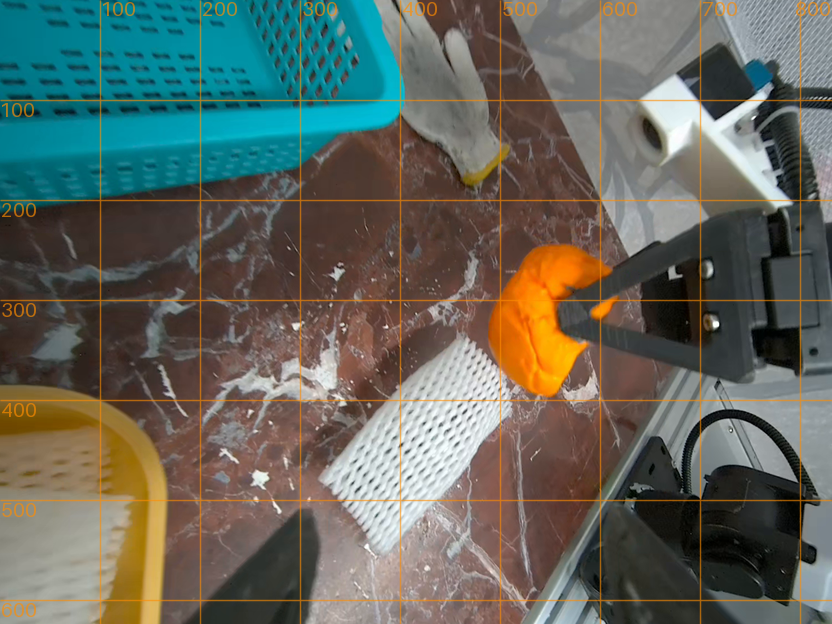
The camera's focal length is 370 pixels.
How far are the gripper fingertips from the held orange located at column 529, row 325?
110 millimeters.

